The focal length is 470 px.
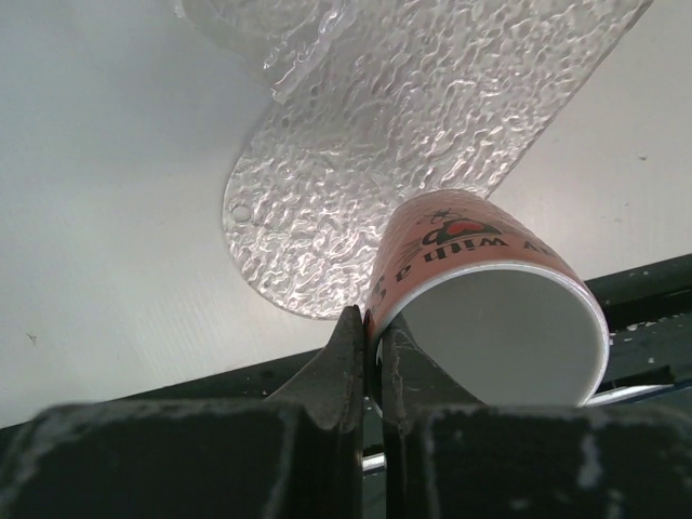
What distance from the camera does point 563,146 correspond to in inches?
9.73

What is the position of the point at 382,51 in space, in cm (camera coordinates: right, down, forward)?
(1.8, -10.1, 22.4)

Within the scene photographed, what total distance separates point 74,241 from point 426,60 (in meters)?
0.20

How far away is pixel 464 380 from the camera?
0.15 metres

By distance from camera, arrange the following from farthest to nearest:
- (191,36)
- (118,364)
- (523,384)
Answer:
(118,364)
(191,36)
(523,384)

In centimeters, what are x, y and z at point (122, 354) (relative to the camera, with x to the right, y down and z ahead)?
(-12.5, 5.3, 27.0)

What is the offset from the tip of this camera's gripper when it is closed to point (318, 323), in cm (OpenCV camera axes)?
(-2.5, 1.9, 12.4)

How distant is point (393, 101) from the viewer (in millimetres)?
232

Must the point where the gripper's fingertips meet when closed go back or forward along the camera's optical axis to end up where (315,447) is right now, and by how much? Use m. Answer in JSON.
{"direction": "back", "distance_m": 0.105}

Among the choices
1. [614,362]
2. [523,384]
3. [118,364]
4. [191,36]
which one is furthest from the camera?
[614,362]

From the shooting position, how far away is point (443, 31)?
22.3 centimetres

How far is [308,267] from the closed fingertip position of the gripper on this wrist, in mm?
116

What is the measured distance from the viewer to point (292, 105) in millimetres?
229

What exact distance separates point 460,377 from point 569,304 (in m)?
0.04

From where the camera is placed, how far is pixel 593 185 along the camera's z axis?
0.26 metres

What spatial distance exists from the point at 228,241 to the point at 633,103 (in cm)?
23.2

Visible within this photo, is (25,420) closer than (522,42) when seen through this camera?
No

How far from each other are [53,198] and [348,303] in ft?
0.52

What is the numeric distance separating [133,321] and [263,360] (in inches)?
2.92

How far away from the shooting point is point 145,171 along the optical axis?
0.23 m

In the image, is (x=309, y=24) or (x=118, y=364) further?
(x=118, y=364)

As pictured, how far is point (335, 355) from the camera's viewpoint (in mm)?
102

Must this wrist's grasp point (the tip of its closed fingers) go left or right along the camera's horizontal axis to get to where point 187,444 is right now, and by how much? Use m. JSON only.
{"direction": "left", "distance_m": 0.021}

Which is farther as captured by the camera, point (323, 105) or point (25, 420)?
point (25, 420)

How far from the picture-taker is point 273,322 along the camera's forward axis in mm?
271

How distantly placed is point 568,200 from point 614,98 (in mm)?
59

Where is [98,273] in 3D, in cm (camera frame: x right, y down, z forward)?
(-12.9, 0.7, 25.2)
